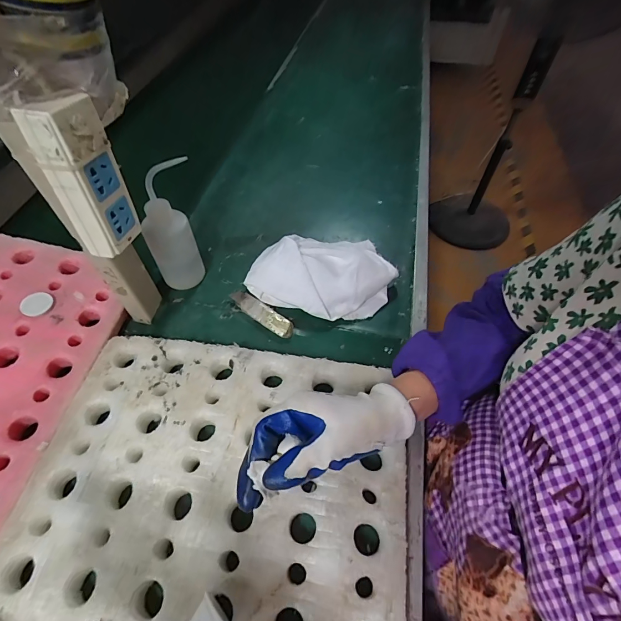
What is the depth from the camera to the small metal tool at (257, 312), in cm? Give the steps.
Edges: (232, 293), (292, 334)
Actual size across the line of sight ≈ 10.3 cm
Size in the image = √((292 − 232)² + (334 − 293)²) = 73 px
Focal length ≈ 350 px
Distance from the camera = focal length × actual size / size in the image = 350 × 10.3 / 73 = 49.4 cm
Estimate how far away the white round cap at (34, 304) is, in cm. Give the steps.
Edges: (19, 310), (53, 298)
Actual size across the line of sight ≈ 4.6 cm
Size in the image = √((53 − 19)² + (310 − 298)²) = 36 px
Distance from the camera = focal length × actual size / size in the image = 350 × 4.6 / 36 = 44.7 cm
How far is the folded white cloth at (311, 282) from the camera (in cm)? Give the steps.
Edges: (247, 273), (390, 283)
Actual size across the line of sight ≈ 21.1 cm
Size in the image = √((390 − 247)² + (283 − 273)²) = 143 px
Distance from the camera = focal length × actual size / size in the image = 350 × 21.1 / 143 = 51.6 cm
